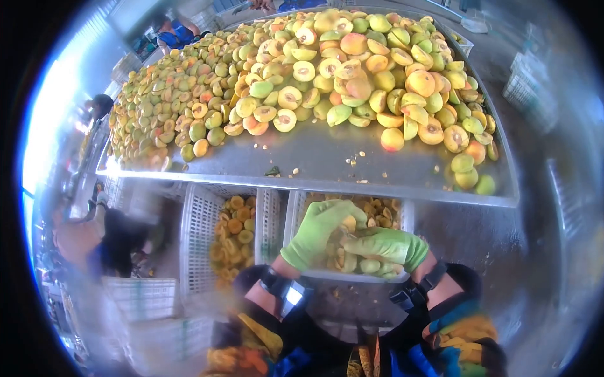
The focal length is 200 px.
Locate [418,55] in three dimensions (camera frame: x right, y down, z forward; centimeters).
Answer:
(28.1, -34.2, 33.9)

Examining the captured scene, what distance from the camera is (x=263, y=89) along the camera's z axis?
1.465 ft

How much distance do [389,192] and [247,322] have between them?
0.33 m

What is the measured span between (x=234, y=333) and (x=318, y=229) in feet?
0.71

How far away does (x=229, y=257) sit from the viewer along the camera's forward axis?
0.71m

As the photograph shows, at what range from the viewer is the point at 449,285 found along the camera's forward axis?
214 mm

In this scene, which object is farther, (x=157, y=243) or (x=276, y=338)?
(x=157, y=243)

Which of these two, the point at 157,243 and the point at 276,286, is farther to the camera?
the point at 157,243

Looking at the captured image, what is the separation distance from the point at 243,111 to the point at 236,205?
1.570 ft

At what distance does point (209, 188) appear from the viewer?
2.533 feet

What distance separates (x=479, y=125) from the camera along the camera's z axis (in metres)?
0.33

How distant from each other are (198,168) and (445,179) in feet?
2.20

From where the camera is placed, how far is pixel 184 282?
0.57 meters

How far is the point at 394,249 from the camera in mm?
254

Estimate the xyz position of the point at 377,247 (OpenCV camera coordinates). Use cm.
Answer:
(10.8, 8.6, 25.9)

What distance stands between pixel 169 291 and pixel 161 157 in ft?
2.38

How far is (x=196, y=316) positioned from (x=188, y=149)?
606mm

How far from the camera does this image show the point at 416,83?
13.70 inches

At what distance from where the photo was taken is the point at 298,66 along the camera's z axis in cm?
43.7

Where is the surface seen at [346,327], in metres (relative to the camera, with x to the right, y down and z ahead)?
(0.160, 0.536, 0.598)
